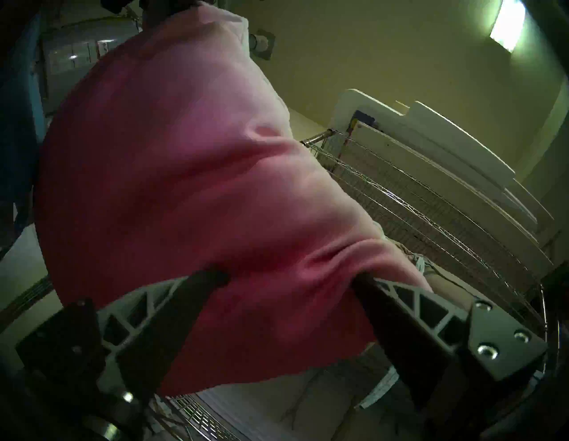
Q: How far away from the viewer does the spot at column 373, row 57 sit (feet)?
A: 5.3 feet
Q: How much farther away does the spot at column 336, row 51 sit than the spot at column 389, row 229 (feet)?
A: 3.1 feet
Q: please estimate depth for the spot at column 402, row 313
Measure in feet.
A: 0.2 feet
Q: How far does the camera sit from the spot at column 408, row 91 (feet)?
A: 5.2 feet
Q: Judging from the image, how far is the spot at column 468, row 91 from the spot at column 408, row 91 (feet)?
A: 1.6 feet
